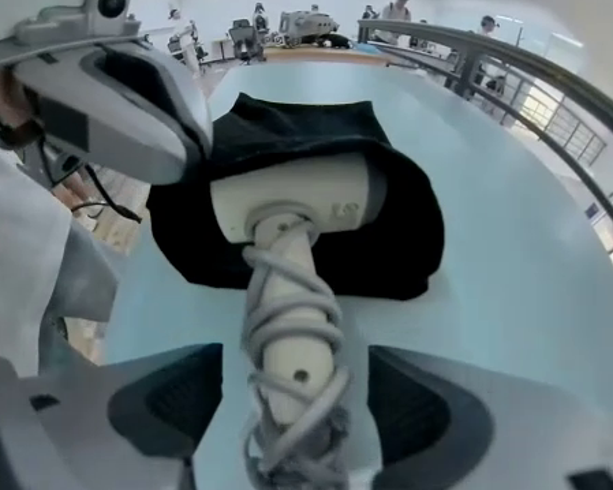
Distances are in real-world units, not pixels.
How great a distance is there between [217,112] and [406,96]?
1.597 feet

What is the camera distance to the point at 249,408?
10.7 centimetres

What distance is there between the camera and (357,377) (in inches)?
4.80

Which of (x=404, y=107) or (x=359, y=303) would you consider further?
(x=404, y=107)

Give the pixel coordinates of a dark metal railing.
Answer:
(537, 62)

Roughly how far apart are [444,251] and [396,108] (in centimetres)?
38.4

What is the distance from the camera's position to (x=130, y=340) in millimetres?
120

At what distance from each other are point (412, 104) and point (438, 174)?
12.26 inches

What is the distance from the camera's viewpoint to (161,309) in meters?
0.138

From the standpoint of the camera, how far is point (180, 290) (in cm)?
14.8

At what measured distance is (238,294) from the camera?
150 millimetres

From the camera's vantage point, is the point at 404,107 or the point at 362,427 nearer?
the point at 362,427

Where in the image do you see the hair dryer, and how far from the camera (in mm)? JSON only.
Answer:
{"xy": [294, 204], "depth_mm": 122}

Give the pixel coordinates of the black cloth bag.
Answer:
[407,234]

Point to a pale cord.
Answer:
[288, 302]

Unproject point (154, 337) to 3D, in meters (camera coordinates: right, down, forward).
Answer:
(-0.113, 0.071, 0.125)

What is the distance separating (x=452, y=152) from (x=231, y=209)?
1.244 ft

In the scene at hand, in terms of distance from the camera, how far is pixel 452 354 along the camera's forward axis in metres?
0.130

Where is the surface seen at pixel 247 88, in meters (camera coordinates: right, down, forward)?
(-0.150, -0.419, 0.455)

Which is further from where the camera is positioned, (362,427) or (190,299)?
(190,299)

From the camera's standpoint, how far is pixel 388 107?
39.6cm
